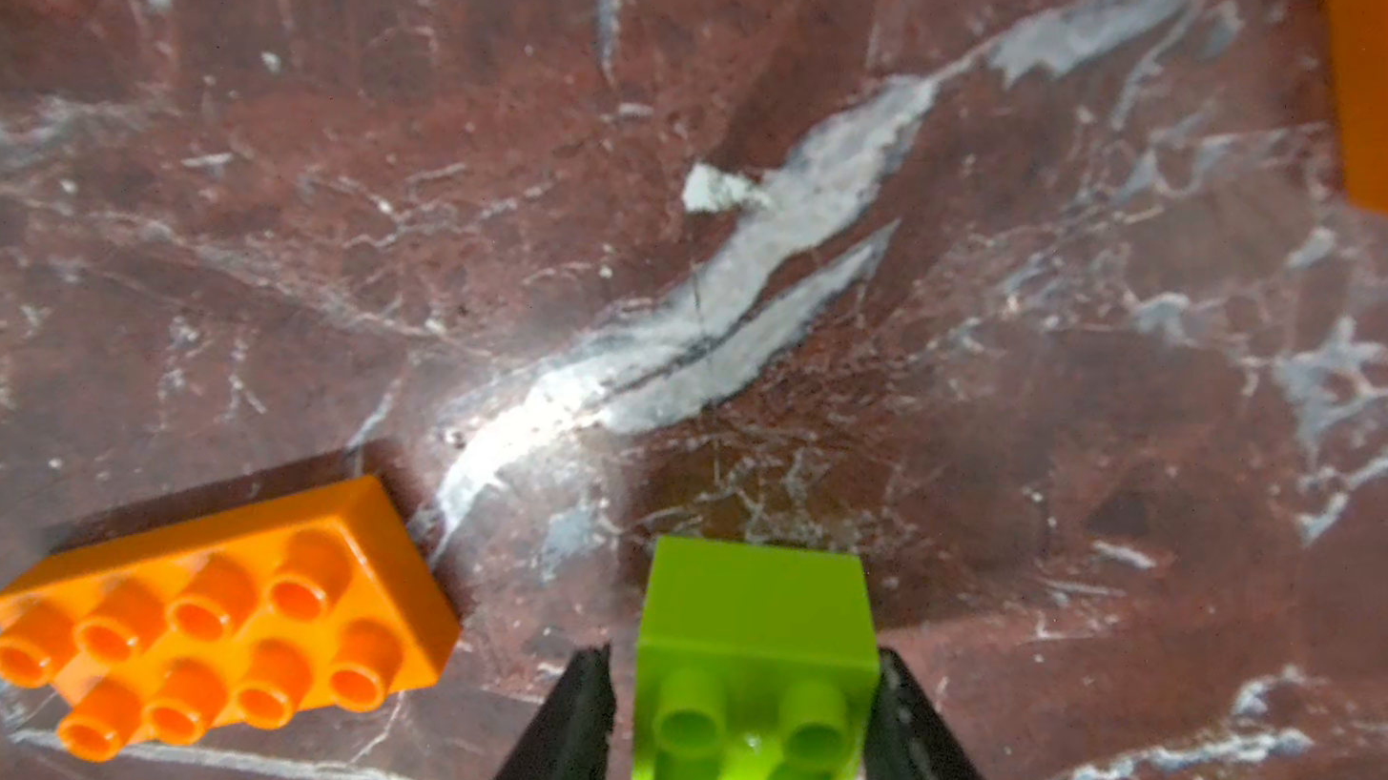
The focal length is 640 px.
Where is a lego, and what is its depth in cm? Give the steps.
Position in the image: (260, 612)
Endpoints: (9, 682), (431, 577)
Span in pixels = sqrt((431 - 9)^2 + (682 - 577)^2) = 435 px
Physical span: about 6.4 cm
Distance from the camera = focal length * physical span / span in pixels = 640 * 6.4 / 435 = 9.4 cm
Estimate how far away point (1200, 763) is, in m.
0.115
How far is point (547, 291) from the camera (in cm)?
8.6
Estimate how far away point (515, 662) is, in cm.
11.2
